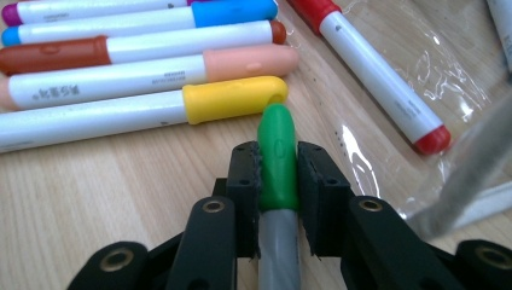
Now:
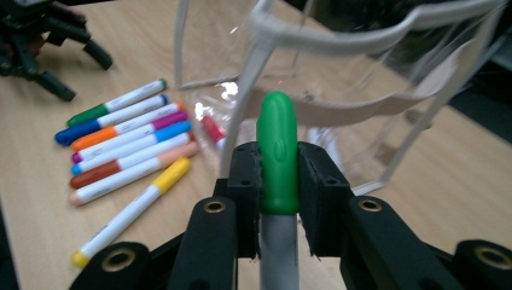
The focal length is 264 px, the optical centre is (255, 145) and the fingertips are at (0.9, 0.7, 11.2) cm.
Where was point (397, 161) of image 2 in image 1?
out of view
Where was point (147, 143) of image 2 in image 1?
[178, 23]
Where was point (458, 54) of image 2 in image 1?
out of view
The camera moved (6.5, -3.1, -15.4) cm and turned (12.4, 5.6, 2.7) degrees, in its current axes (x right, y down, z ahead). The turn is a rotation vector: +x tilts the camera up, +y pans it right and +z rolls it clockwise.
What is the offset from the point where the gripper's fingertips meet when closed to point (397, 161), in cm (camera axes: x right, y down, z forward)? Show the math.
Match in image 1: out of view, so can't triangulate
Depth by eye ≈ 29.4 cm
Right of the camera ≈ 16.0 cm
Down from the camera ≈ 1.8 cm
Offset = (right, down, depth) − fingertips = (16.0, 1.8, 29.4) − (0.9, 0.7, 11.2) = (15.1, 1.1, 18.2) cm
Between the fingers? no
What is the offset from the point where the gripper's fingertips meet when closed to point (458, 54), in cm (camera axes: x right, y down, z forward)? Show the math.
Match in image 1: out of view, so can't triangulate
Depth by eye ≈ 18.4 cm
Right of the camera ≈ 14.3 cm
Down from the camera ≈ -6.4 cm
Offset = (right, down, depth) − fingertips = (14.3, -6.4, 18.4) − (0.9, 0.7, 11.2) = (13.4, -7.1, 7.2) cm
Between the fingers? no
